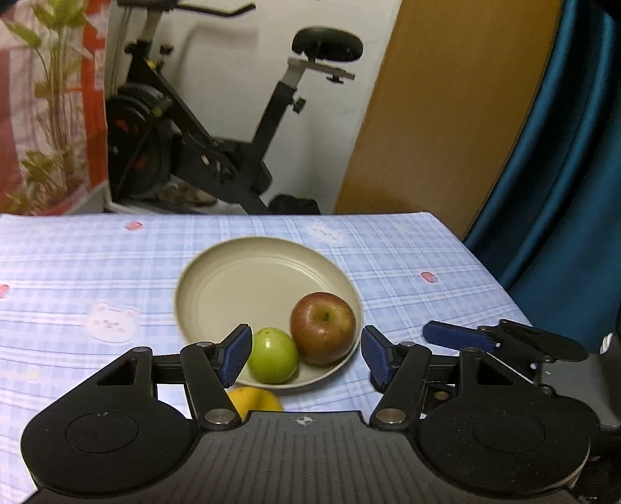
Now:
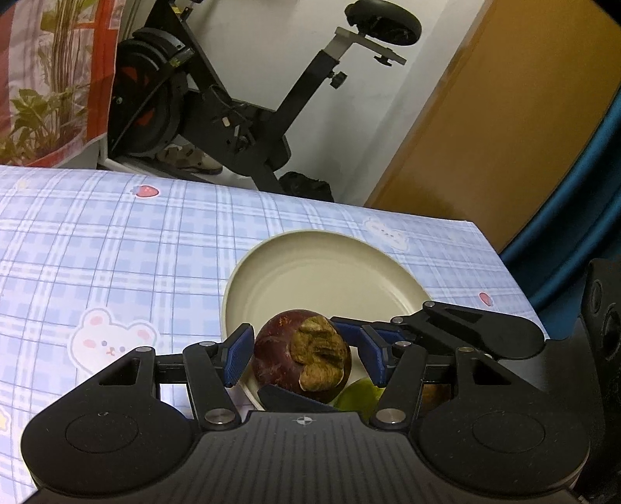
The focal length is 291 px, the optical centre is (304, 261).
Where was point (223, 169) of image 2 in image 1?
[217, 200]
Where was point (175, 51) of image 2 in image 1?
[155, 101]
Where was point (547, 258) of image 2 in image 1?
[513, 233]
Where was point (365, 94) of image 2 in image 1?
[334, 111]
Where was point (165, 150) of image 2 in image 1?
[164, 190]
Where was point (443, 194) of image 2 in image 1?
[394, 192]
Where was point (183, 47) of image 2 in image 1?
[162, 96]
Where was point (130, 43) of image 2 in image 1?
[117, 98]
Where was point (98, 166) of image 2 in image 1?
[104, 210]
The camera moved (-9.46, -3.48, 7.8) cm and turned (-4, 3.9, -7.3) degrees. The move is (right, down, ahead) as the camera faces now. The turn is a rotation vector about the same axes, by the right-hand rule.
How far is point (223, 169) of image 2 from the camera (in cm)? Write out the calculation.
Same point in image 1: (217, 200)
Lens distortion: too large to triangulate
Estimated depth ≈ 113.7 cm
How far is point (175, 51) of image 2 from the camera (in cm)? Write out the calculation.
Same point in image 1: (155, 101)
Lens distortion: too large to triangulate
Estimated depth ≈ 63.7 cm
